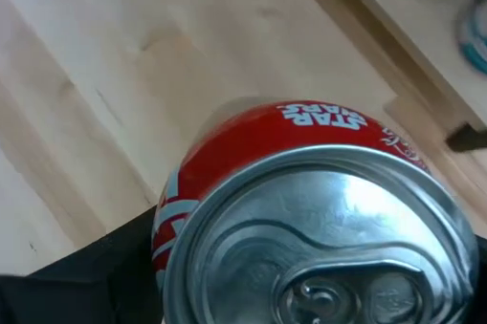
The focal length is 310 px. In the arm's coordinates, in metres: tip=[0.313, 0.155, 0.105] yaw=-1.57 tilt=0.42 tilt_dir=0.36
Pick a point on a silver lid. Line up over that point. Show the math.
Silver lid: pixel (326, 247)
Going straight down, the gripper lands at: (286, 213)
Gap right in the picture ≈ 0.010 m
Gap up in the picture ≈ 0.003 m
Picture right, in the arm's axes = (cos(yaw), sin(yaw)) = (cos(-1.57), sin(-1.57)) = (0.001, -1.000)
Picture up, in the arm's axes = (-sin(yaw), cos(yaw)) = (1.000, 0.001)
Move = gap right × picture right + gap up × picture up = 0.010 × (0.001, -1.000) + 0.003 × (1.000, 0.001) = (0.003, -0.010) m
Goal = tip + move = (0.313, 0.155) + (0.003, -0.010) = (0.316, 0.145) m
Distance to move = √(0.003² + (-0.010)²) = 0.010 m
Lined up before moving (within 0.02 m)? 0.010 < 0.02, so yes
